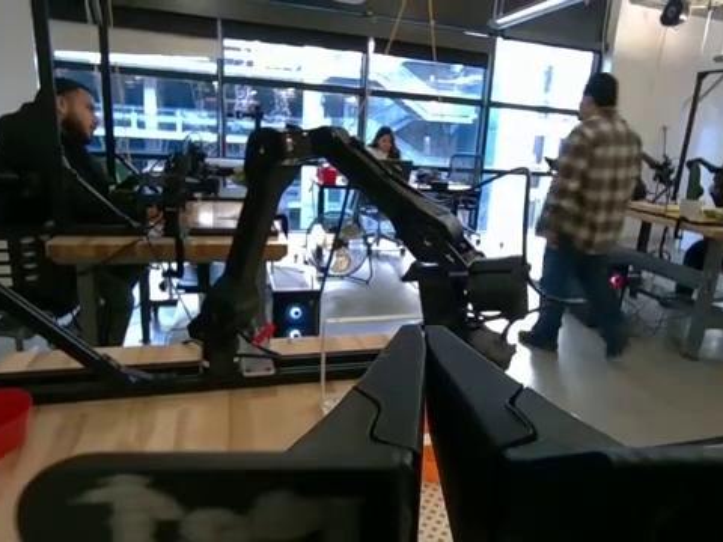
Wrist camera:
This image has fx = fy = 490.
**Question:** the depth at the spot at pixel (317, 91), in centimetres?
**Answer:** 460.8 centimetres

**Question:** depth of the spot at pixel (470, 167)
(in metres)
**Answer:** 5.052 metres

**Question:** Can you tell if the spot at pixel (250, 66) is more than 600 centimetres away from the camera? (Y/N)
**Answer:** N

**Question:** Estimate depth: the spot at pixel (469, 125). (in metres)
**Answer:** 4.948 metres

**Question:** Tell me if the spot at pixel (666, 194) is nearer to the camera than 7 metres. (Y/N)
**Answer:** Y

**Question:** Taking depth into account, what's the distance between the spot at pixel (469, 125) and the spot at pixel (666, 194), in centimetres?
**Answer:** 203.1 centimetres

